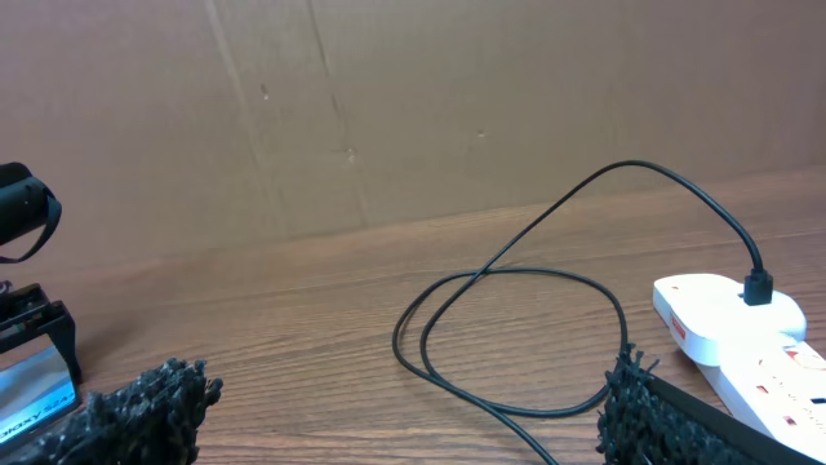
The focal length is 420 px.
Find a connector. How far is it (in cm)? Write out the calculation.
Pixel: (758, 283)
Edge pixels: (758, 270), (758, 304)
Size in pixels = 304 - 270 = 34 px
Real size ≈ 2.3 cm
Depth = focal length * real size / size in pixels = 420 * 2.3 / 34 = 28.4 cm
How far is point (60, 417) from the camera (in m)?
0.41
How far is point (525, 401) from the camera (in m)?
0.31
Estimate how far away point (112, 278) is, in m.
0.70
